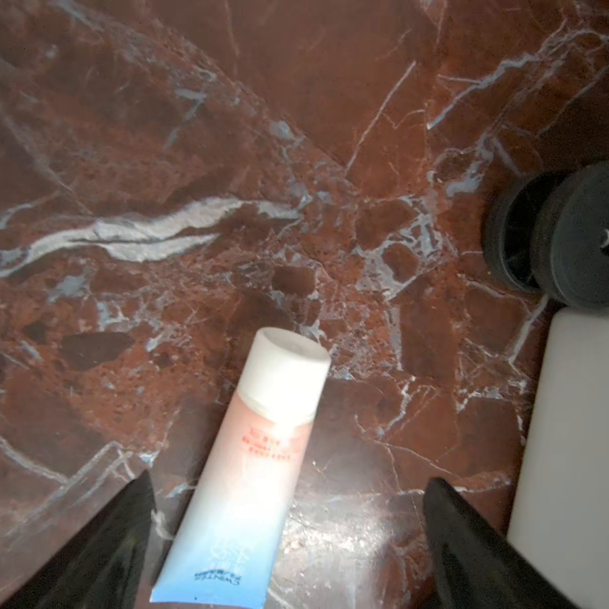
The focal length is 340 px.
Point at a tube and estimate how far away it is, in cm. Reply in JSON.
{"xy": [216, 569], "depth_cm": 15.3}
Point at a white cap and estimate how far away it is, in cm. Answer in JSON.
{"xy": [288, 364], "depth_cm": 12.7}
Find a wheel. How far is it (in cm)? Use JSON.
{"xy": [508, 227], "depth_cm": 16.7}
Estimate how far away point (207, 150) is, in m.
0.147
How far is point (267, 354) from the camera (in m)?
0.129
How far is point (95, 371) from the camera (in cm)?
14.6
